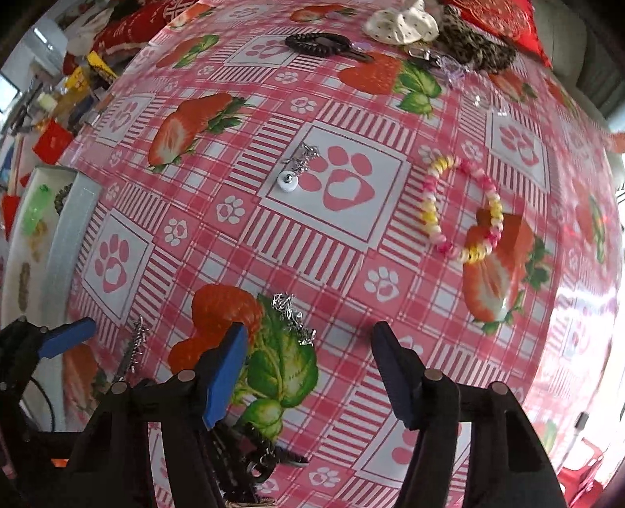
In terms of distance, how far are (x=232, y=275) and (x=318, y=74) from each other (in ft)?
0.57

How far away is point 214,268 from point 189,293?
23 mm

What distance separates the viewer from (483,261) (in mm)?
126

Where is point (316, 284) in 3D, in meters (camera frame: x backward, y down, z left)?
(-0.130, 0.016, -0.002)

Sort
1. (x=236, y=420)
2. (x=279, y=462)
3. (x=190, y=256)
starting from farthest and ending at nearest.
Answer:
(x=190, y=256) > (x=236, y=420) > (x=279, y=462)

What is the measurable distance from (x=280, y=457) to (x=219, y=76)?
30.0 centimetres

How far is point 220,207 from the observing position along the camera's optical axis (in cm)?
14.4

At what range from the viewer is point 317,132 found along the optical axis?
0.496ft

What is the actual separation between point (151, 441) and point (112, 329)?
0.09m

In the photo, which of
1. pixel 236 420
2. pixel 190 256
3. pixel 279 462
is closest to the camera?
pixel 279 462

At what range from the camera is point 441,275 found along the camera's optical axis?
12.6cm

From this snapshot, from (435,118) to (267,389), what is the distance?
0.22m

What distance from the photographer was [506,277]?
0.12 meters

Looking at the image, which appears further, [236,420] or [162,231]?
[162,231]

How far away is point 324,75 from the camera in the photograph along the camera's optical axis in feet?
0.54

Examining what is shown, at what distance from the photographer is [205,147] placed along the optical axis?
0.15 metres

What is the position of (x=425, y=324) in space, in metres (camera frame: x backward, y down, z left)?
(-0.121, 0.038, -0.063)

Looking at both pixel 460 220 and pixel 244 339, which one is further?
pixel 460 220

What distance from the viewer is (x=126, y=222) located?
148 mm

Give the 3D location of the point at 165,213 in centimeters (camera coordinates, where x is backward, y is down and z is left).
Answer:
(-14.6, -2.9, 10.1)

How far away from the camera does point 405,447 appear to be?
0.10 meters

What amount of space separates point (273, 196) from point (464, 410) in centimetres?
14.3

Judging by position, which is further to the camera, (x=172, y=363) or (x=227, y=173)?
(x=227, y=173)
